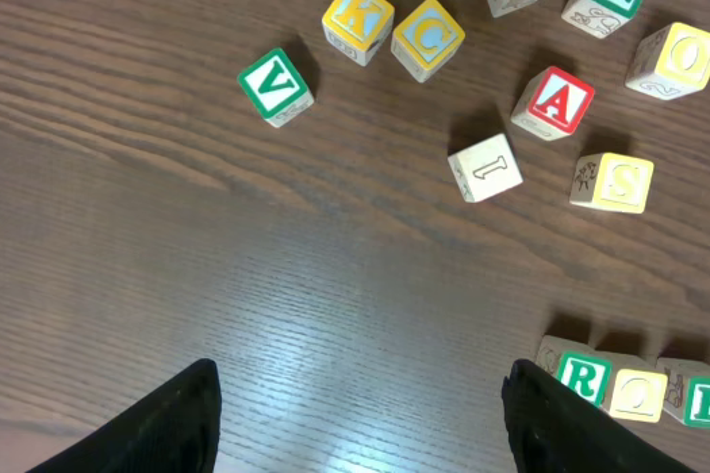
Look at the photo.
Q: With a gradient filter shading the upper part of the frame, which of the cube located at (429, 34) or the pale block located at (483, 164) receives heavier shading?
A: The cube
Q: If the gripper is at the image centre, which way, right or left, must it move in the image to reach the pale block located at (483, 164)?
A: Right
